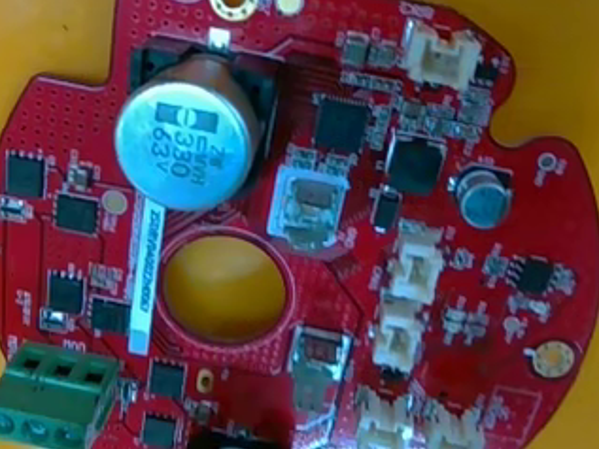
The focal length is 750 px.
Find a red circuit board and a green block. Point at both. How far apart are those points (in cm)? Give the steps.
Red circuit board: pixel (479, 334), depth ~ 10.8 cm
Green block: pixel (46, 397), depth ~ 10.8 cm
Difference across the image ~ 6.4 cm
Depth difference = 10.8 - 10.8 = 0.0 cm
Total distance = sqrt(difference across the image**2 + depth difference**2) = sqrt(6.4**2 + 0.0**2) = 6.4 cm
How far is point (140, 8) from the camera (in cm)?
9.5
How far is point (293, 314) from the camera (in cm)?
11.0
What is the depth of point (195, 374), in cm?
11.7
